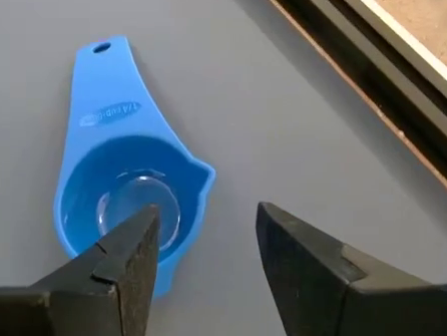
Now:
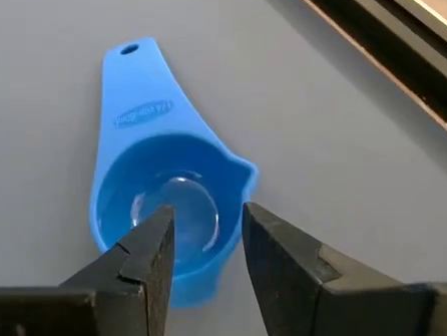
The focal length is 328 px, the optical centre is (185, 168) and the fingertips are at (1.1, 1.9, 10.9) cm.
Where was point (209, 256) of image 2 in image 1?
[165, 255]
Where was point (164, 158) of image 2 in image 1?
[129, 158]
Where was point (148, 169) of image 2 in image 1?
[110, 170]
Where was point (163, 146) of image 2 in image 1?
[128, 147]
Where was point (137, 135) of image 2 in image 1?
[103, 136]
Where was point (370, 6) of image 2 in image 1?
[333, 16]
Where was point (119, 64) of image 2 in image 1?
[91, 63]
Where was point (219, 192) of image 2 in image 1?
[181, 191]
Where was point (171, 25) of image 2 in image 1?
[143, 25]
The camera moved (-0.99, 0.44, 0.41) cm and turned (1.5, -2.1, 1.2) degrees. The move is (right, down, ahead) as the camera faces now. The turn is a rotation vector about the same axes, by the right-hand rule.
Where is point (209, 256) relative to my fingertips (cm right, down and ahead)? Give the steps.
Match in image 1: (165, 255)
Lens distortion: small
Without the rotation = (165, 255) rotated by (-1.5, 2.1, -1.2) degrees = (179, 264)
Disparity in x = 179 - 209 = -30 px
Pixels from centre = 179 - 185 = -6 px
Depth = (focal length * move right - pixels from centre * move ahead) / disparity = (328 * (-0.99) - (-6) * 0.41) / (-30) = (-324.72 - (-2.46)) / (-30) = -322.26 / (-30) = 10.7 cm
Right of the camera = (x - centre x) * depth / focal length = (209 - 185) * 10.7 / 328 = 0.8 cm
Down from the camera = (y - centre y) * depth / focal length = (256 - 168) * 10.7 / 328 = 2.9 cm
Offset = (right, down, depth) - fingertips = (0.8, 2.9, 10.7) - (1.1, 1.9, 10.9) = (-0.3, 1.0, -0.2) cm
If I closed now, would that point be between the fingertips? yes
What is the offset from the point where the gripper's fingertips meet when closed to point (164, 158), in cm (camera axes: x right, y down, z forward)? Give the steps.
Match in image 1: (129, 158)
Lens distortion: small
Without the rotation = (129, 158) rotated by (-1.5, 2.1, -1.2) degrees = (141, 168)
Disparity in x = 141 - 164 = -23 px
Pixels from centre = 141 - 185 = -44 px
Depth = (focal length * move right - pixels from centre * move ahead) / disparity = (328 * (-0.99) - (-44) * 0.41) / (-23) = (-324.72 - (-18.04)) / (-23) = -306.68 / (-23) = 13.3 cm
Right of the camera = (x - centre x) * depth / focal length = (164 - 185) * 13.3 / 328 = -0.9 cm
Down from the camera = (y - centre y) * depth / focal length = (158 - 168) * 13.3 / 328 = -0.4 cm
Offset = (right, down, depth) - fingertips = (-0.9, -0.4, 13.3) - (1.1, 1.9, 10.9) = (-2.0, -2.3, 2.4) cm
If I closed now, would that point be between the fingertips? no
